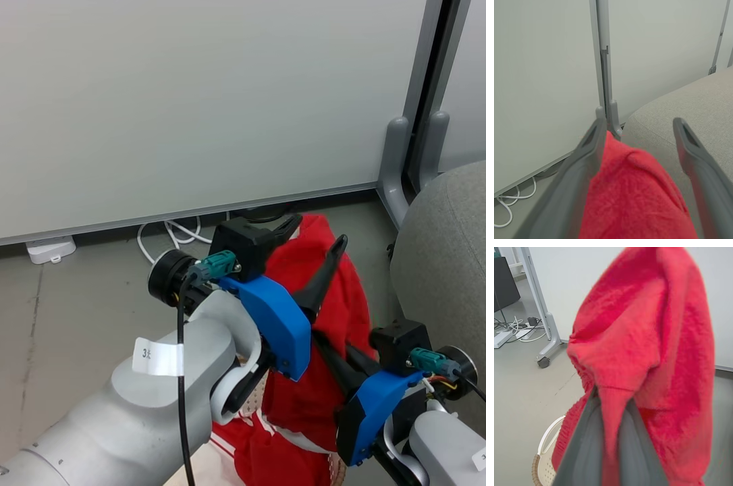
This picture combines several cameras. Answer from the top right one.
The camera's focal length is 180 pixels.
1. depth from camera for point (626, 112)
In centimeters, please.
~96.1 cm
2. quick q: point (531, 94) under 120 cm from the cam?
yes
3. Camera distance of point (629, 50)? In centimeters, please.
~79.2 cm
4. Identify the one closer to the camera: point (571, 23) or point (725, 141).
point (725, 141)
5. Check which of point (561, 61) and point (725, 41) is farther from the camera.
point (725, 41)
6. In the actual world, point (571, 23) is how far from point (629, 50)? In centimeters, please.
~28.5 cm
